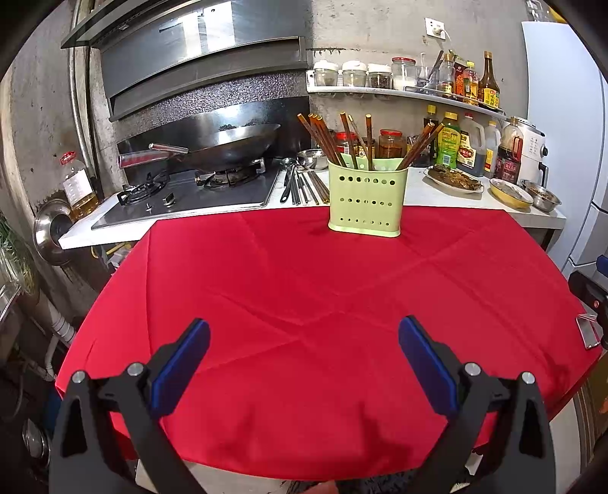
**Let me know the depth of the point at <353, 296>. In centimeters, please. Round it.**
The depth is 32 centimeters.

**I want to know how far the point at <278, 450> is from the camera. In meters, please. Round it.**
Its depth is about 0.17 meters.

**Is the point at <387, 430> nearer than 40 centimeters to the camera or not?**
Yes

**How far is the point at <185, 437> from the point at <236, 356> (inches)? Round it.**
About 5 inches, straight-line.

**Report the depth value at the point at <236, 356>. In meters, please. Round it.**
Around 0.25 meters.

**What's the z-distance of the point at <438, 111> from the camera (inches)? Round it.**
The point at <438, 111> sits about 27 inches away.

